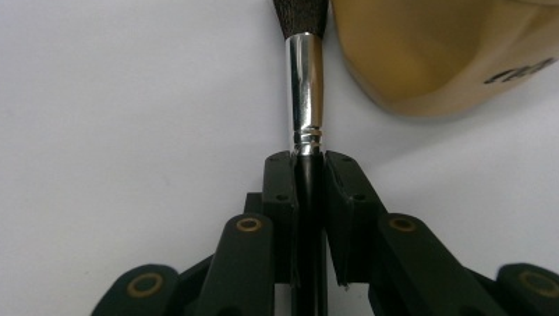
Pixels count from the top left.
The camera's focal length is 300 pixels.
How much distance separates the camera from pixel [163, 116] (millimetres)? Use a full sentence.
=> The distance between the lens and pixel [163, 116] is 120mm.
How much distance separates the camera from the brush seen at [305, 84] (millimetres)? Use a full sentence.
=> The distance between the lens and the brush seen at [305, 84] is 93mm.
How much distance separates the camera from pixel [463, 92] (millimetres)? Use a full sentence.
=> The distance between the lens and pixel [463, 92] is 91mm.
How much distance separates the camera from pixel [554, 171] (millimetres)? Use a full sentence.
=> The distance between the lens and pixel [554, 171] is 112mm.
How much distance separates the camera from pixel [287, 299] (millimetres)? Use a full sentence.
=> The distance between the lens and pixel [287, 299] is 91mm.
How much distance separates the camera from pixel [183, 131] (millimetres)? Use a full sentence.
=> The distance between the lens and pixel [183, 131] is 118mm.
